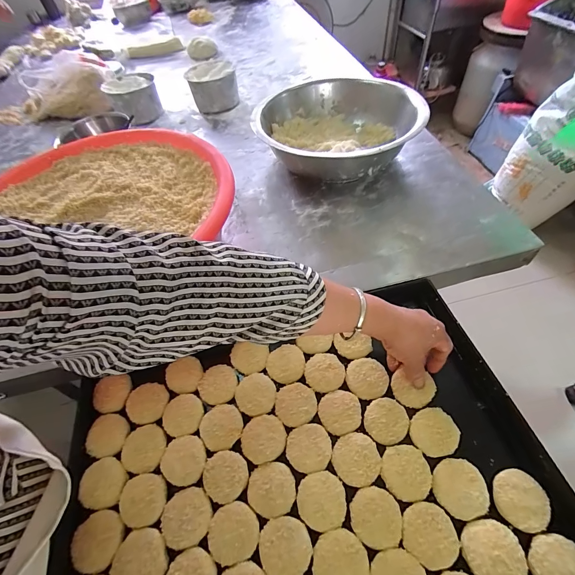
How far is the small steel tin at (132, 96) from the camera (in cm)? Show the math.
Edges: (125, 74), (140, 125)
Actual size ≈ 16.1 cm
Size in the image = √((140 − 125)² + (125 − 74)²) = 53 px
Focal length ≈ 320 px
Distance from the camera = focal length × actual size ÷ size in the image = 320 × 16.1 ÷ 53 = 97.2 cm
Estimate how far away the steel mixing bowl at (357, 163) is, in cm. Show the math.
Edges: (250, 121), (429, 120)
Actual size ≈ 40.2 cm
Size in the image = √((429 − 250)² + (121 − 120)²) = 179 px
Distance from the camera = focal length × actual size ÷ size in the image = 320 × 40.2 ÷ 179 = 71.9 cm
